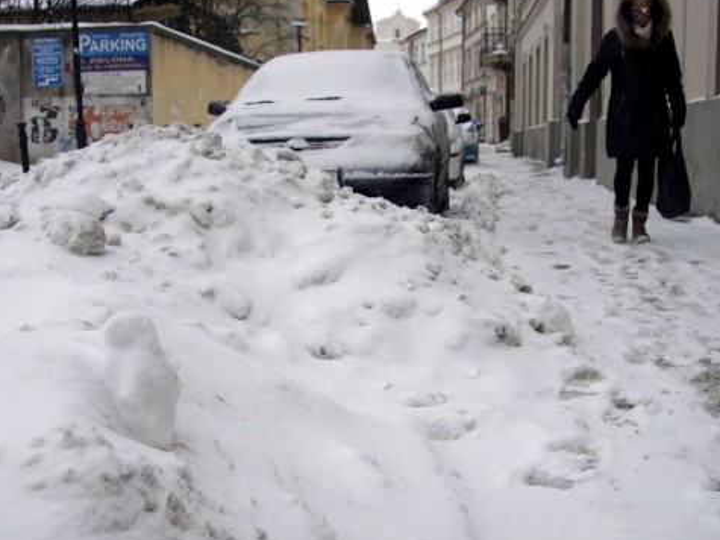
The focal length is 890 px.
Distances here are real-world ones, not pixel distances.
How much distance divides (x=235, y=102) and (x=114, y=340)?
554cm

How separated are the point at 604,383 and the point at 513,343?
1.29 ft

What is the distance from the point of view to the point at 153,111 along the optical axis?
17763 mm

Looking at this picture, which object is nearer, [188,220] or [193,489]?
[193,489]

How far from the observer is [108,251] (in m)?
3.44

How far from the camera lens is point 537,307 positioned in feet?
13.1

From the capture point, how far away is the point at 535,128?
2510 centimetres

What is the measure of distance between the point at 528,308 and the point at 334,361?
1.17 metres

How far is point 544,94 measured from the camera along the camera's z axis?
77.2 ft

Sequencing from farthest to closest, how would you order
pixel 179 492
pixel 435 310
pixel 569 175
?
1. pixel 569 175
2. pixel 435 310
3. pixel 179 492

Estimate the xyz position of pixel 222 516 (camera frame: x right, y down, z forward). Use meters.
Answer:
(-0.27, 0.48, 1.72)

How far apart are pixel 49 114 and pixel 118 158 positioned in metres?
14.5

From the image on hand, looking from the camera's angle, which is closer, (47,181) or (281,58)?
(47,181)

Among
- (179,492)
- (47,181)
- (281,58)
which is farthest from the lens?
(281,58)

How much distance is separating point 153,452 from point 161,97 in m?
17.2

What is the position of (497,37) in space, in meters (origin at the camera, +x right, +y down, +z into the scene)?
(7.92, -13.38, 52.62)

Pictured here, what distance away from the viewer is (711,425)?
2.85 m

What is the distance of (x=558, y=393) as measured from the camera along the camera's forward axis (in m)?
3.13

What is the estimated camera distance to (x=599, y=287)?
16.6ft

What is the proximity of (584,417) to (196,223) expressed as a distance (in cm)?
189

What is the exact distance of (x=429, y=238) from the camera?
4.29m

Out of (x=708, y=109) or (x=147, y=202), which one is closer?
(x=147, y=202)

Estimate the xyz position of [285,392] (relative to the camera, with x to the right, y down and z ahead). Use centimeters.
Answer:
(-22, 35, 256)
